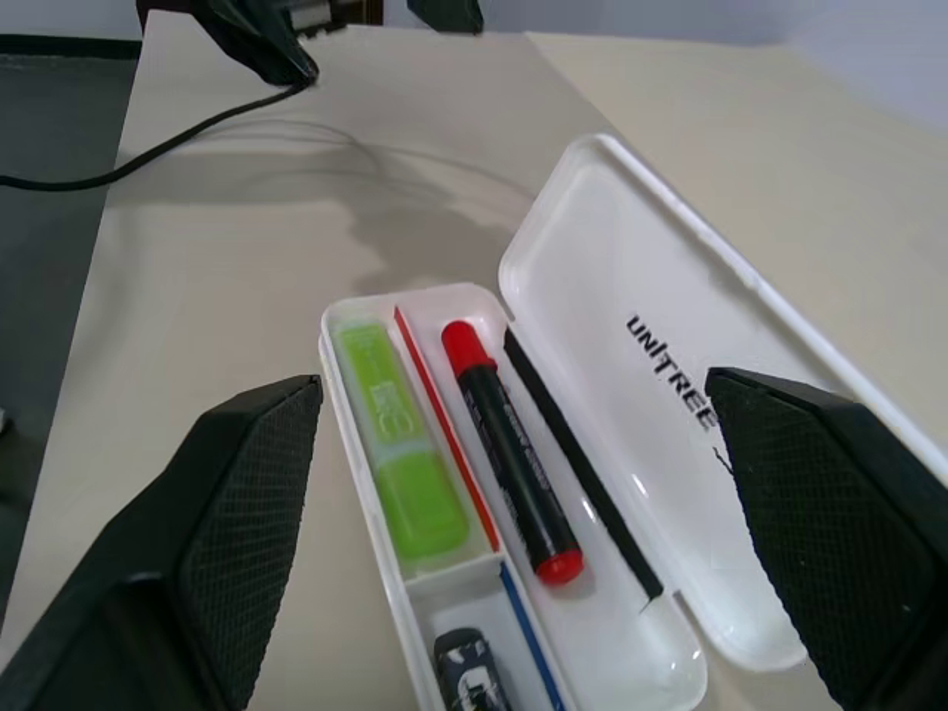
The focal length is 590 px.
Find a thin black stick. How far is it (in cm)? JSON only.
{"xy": [579, 461], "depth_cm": 24.4}
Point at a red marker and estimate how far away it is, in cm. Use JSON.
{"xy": [510, 449], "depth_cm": 23.4}
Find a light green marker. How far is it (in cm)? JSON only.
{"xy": [394, 449], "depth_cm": 22.6}
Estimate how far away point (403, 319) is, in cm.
27.9
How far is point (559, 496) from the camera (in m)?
0.239
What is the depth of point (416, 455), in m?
0.225
